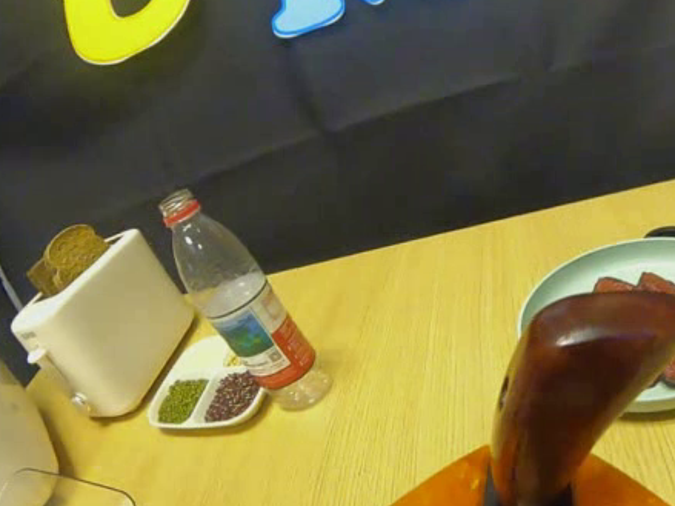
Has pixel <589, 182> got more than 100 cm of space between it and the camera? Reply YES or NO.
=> NO.
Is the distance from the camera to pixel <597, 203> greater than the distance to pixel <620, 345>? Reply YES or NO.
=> YES.
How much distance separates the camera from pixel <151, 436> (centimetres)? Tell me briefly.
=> Estimated at 47.8 cm.
